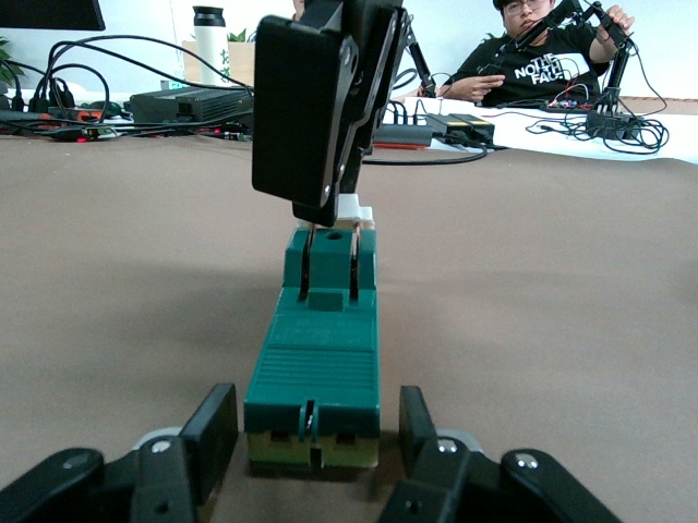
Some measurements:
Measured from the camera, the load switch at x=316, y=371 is 14.4cm away.
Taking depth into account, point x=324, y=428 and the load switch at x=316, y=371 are 2.0cm apart.
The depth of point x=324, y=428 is 13.3cm.
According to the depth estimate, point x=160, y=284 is 25.0cm from the camera.
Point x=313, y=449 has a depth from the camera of 14.0cm.
